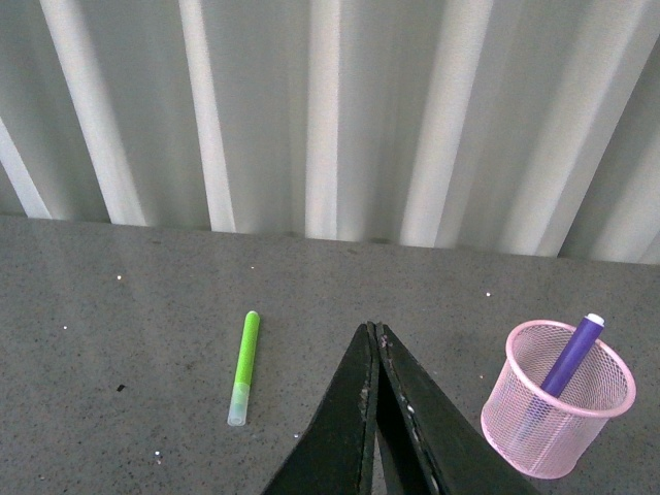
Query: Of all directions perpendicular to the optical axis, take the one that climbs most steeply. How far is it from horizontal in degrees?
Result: 57
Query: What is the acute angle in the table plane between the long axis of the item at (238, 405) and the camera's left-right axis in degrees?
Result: 88
